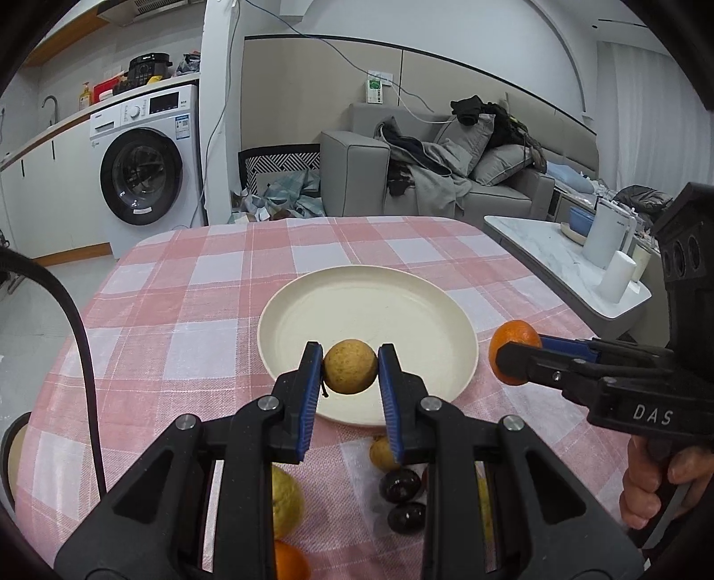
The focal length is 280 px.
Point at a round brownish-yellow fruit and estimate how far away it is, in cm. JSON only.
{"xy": [348, 366], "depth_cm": 11.2}
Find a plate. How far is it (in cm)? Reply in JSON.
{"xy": [463, 338], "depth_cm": 24.0}
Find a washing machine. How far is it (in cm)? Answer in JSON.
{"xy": [147, 168], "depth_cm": 105.8}
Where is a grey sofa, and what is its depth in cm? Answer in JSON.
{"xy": [498, 200], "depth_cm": 129.0}
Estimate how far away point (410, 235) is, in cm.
47.1
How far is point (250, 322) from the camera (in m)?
0.267
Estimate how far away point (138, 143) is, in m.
0.866
